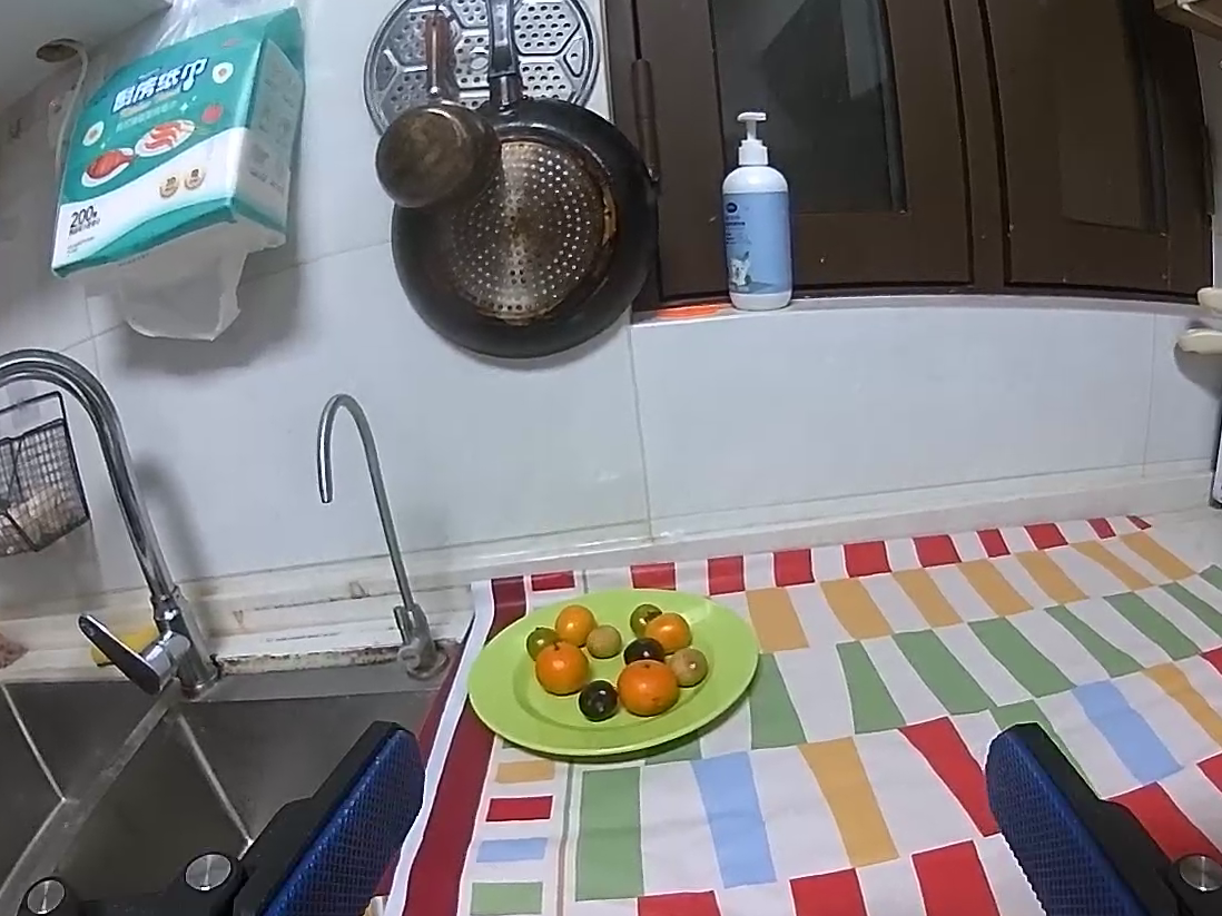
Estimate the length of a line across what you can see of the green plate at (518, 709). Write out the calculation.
Real span ≈ 22.0 cm
Edges: (468, 697), (758, 649)
Apparent span = sqrt((758 - 468)^2 + (697 - 649)^2) = 294 px
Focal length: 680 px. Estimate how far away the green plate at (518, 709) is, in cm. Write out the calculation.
Distance = focal length * real span / apparent span = 680 * 22.0 / 294 = 50.9 cm
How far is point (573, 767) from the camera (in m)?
0.426
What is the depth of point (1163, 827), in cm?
30.6
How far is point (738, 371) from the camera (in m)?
0.610
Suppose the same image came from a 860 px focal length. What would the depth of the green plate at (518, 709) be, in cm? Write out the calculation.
Distance = focal length * real span / apparent span = 860 * 22.0 / 294 = 64.4 cm
